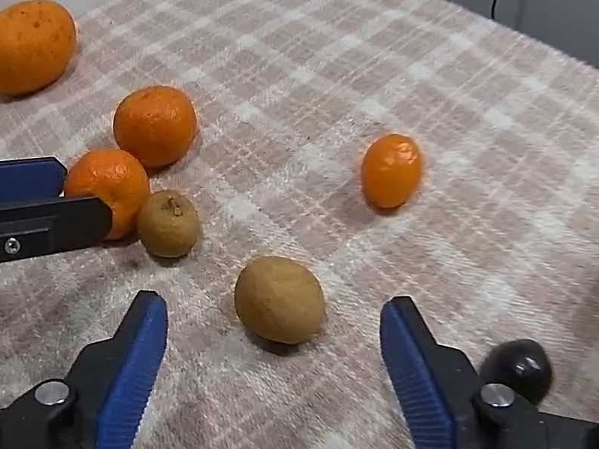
After a 180-degree roll of the camera about its lens axis, is the round brown fruit located at (279, 310) pictured to the left or right of the dark fruit located at (522, 366)?
right
The dark fruit located at (522, 366) is not as close as the round brown fruit located at (279, 310) to which side edge of the photo, right or left?
left
